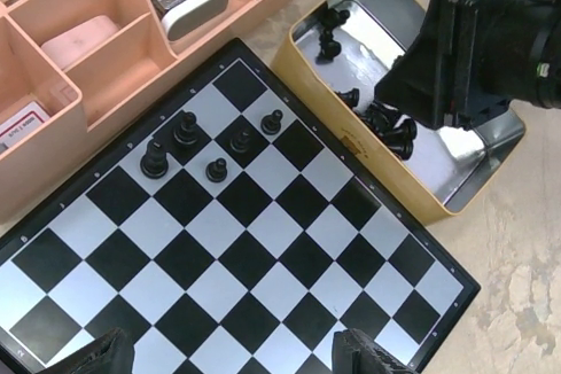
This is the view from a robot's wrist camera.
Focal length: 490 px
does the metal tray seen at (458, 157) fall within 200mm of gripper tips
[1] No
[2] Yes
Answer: [1]
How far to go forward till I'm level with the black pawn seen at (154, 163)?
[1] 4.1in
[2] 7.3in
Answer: [2]
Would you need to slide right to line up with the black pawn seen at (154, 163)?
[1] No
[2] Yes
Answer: [1]
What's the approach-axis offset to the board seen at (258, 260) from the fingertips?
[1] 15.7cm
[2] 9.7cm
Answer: [1]
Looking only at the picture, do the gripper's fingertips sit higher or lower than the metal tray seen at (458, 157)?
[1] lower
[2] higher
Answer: [1]
